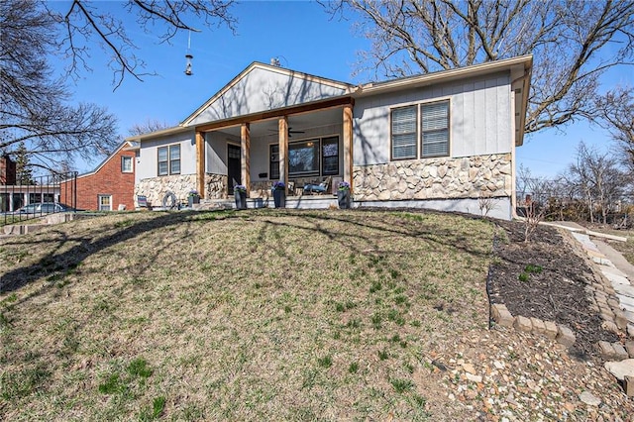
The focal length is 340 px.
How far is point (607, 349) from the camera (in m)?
2.855
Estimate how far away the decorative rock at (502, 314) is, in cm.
323.8
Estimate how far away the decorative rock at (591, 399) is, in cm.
245.9
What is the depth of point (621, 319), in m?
3.328
